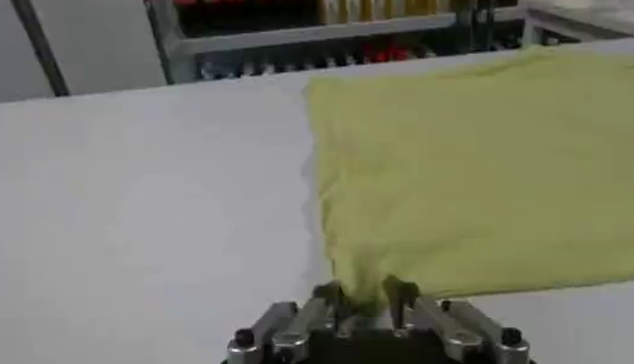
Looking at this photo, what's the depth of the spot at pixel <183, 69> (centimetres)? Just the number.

131.0

